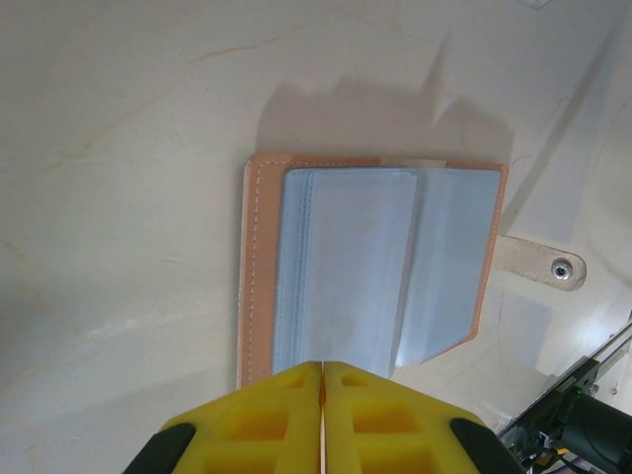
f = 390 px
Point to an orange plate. I can't see the orange plate here.
Find the card holder. Give the pixel, then the depth in cm. (364, 267), 15.0 centimetres
Is the surface at (63, 203) at less than 5 centimetres from the camera? nope
Please report the distance between the lens and the surface at (457, 213). about 18.2 centimetres
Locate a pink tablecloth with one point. I can't find the pink tablecloth in this picture.
